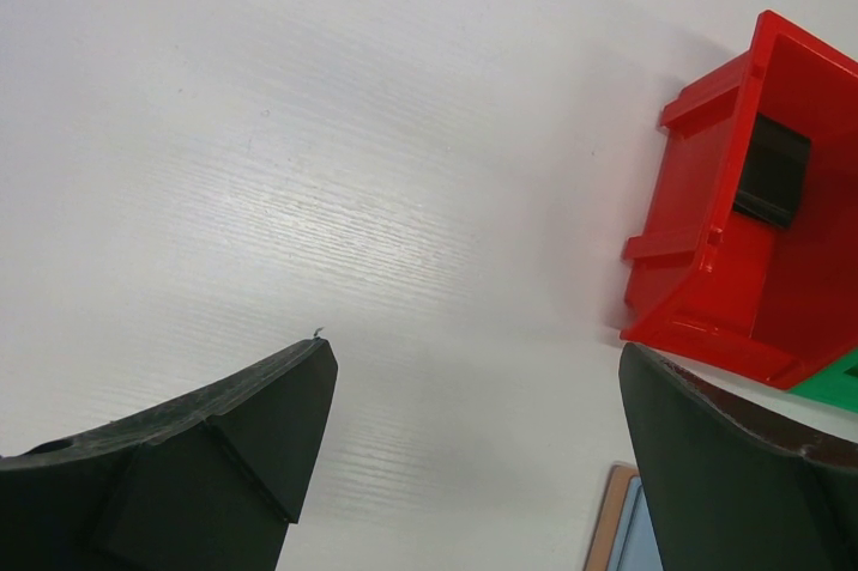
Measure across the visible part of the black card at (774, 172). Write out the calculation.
True size ≈ 6.4 cm
Edge pixels: (762, 221), (786, 128)
Apparent size = sqrt((786 - 762)^2 + (221 - 128)^2) = 96 px
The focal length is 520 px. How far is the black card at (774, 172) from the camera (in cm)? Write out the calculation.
Distance from the camera = focal length * true size / apparent size = 520 * 6.4 / 96 = 34.7 cm
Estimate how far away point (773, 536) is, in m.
0.067
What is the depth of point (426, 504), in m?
0.285
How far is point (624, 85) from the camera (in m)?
0.324
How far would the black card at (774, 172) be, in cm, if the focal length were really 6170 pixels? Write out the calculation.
Distance from the camera = focal length * true size / apparent size = 6170 * 6.4 / 96 = 411.3 cm
